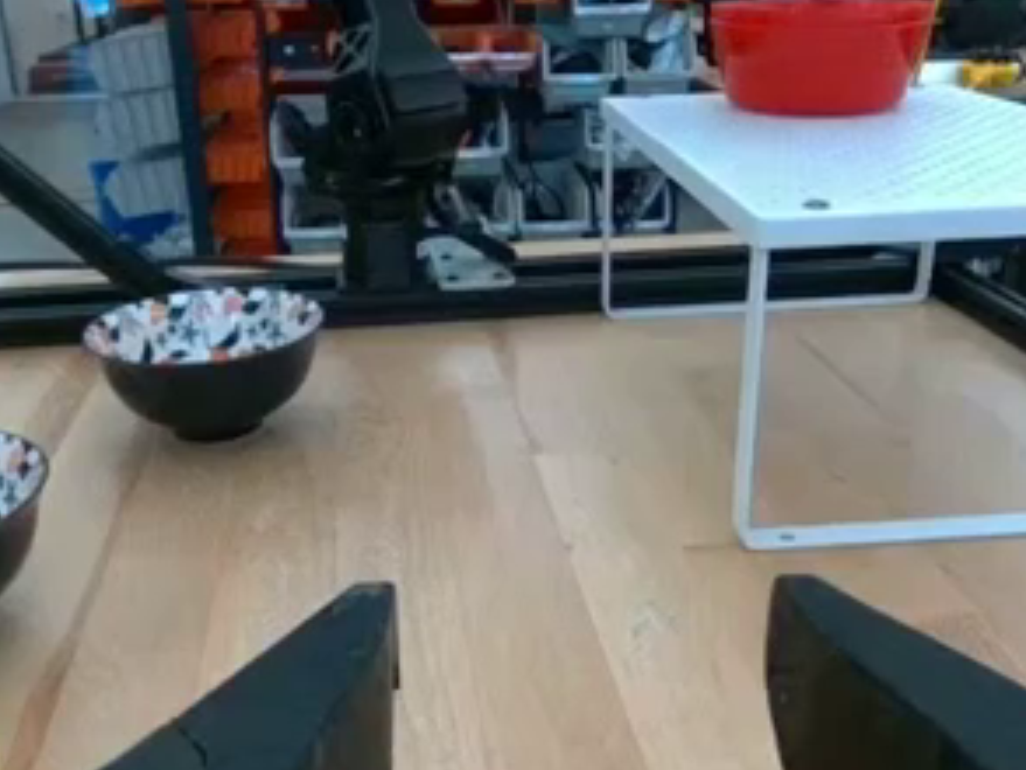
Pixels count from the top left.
**To get the red bowl located at (821, 54) onto the speckled mini bowl located at (197, 393), is the required image direction down or up?**
down

**Quick check: is the speckled mini bowl located at (197, 393) more than 200 millimetres wide? Return a boolean.**
false

**hey, in this photo is the red bowl located at (821, 54) on the left or right side of the speckled mini bowl located at (197, 393)?**
right

